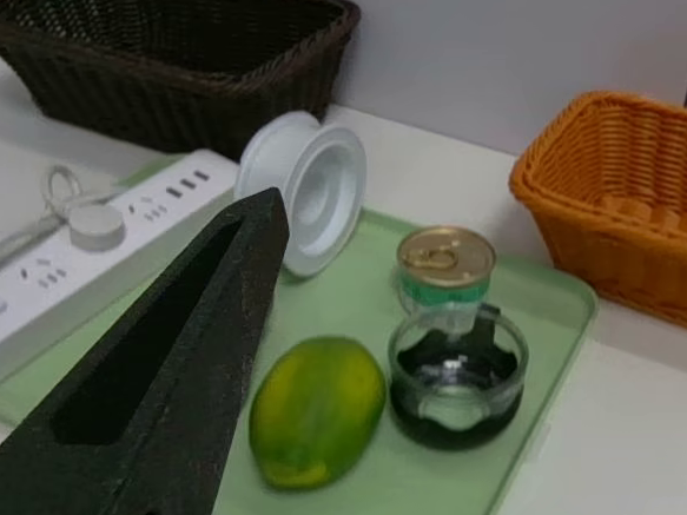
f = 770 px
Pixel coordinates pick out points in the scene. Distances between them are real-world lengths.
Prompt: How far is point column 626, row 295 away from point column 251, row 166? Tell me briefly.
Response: approx 10.2 inches

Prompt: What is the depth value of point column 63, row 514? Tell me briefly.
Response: Roughly 3.0 inches.

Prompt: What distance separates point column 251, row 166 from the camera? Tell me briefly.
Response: Its depth is about 19.1 inches.

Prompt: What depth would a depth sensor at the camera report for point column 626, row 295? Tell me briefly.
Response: 19.7 inches, roughly.

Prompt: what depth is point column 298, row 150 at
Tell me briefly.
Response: Around 19.5 inches.

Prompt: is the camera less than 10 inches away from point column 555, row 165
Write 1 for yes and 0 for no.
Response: 0

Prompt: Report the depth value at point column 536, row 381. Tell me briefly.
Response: 18.5 inches.

